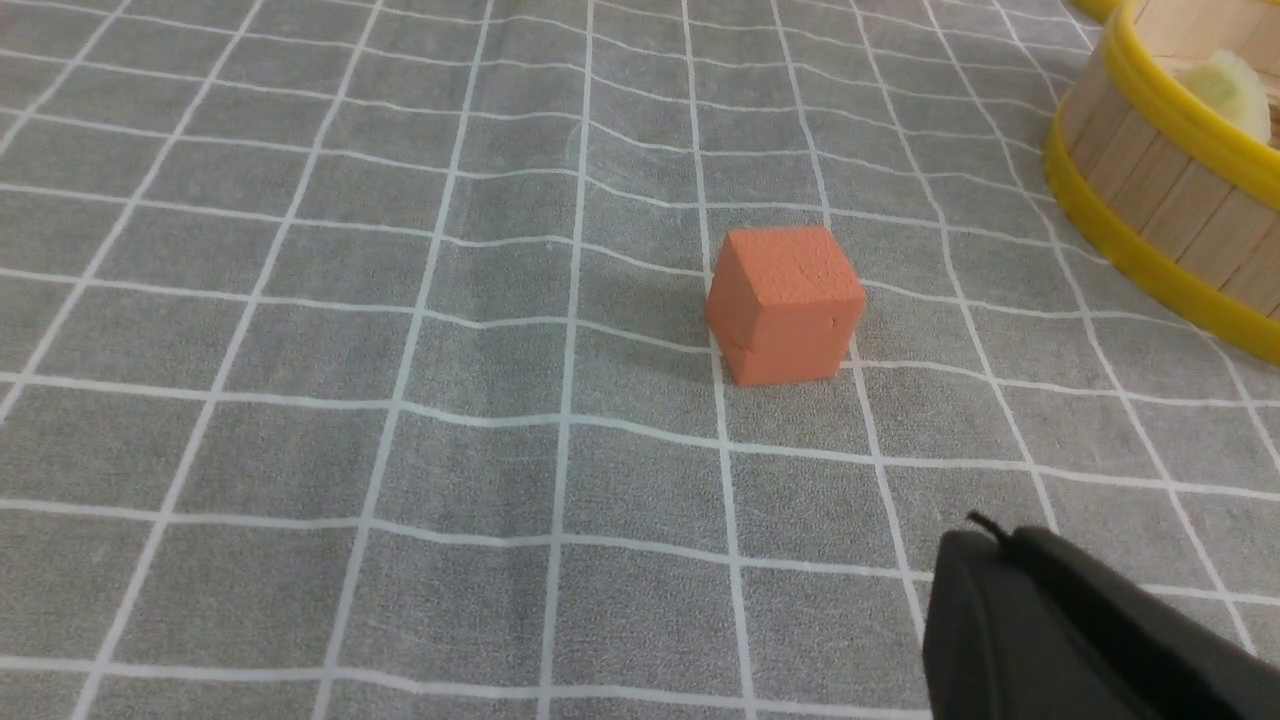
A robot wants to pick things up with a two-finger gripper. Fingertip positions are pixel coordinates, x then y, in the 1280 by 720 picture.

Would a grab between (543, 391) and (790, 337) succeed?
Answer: No

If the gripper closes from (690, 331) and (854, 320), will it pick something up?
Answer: Yes

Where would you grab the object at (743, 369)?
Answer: [[701, 266], [859, 386]]

